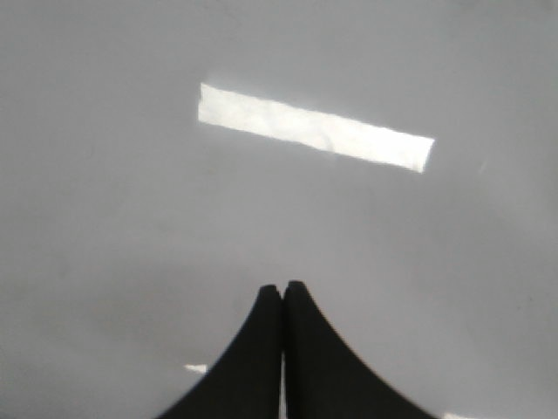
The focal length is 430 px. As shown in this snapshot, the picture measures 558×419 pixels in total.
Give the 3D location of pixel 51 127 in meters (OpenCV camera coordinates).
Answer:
(-0.117, -0.037, 0.218)

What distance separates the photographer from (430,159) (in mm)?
233

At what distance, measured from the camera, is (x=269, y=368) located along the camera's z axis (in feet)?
0.246

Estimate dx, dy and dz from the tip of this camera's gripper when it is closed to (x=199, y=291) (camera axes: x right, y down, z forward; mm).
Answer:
(-41, 12, 87)

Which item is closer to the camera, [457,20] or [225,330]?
[225,330]

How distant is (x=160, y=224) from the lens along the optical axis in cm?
21.0

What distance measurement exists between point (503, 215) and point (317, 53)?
13.6cm

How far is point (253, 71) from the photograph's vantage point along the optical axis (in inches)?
9.42

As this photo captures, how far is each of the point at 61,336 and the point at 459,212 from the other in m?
0.204

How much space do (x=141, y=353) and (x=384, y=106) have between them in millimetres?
179

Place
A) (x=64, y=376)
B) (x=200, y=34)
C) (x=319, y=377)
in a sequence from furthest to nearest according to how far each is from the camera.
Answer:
(x=200, y=34) → (x=64, y=376) → (x=319, y=377)

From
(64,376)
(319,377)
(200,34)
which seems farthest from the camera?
(200,34)

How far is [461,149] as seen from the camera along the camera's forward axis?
239 millimetres

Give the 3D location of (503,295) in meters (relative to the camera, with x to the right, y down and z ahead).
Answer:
(0.112, 0.048, 0.218)

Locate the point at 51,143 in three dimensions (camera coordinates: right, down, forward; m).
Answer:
(-0.116, -0.028, 0.216)

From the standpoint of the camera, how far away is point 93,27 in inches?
9.31

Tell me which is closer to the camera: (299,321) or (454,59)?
(299,321)

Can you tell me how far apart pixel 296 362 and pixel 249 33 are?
8.32 inches

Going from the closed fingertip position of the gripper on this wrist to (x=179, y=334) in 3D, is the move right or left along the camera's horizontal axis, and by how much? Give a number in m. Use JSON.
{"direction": "left", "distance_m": 0.049}

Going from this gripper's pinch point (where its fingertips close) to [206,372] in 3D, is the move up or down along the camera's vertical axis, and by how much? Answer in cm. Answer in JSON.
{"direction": "down", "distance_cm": 4.6}

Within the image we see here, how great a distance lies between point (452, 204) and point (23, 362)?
0.719 ft

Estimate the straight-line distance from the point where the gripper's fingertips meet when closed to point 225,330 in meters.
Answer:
0.094

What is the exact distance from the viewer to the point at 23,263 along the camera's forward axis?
0.655ft

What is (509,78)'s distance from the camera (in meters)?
0.255

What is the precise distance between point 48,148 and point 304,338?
185 mm

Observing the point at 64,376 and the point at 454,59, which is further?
the point at 454,59

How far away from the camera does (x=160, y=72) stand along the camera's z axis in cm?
23.3
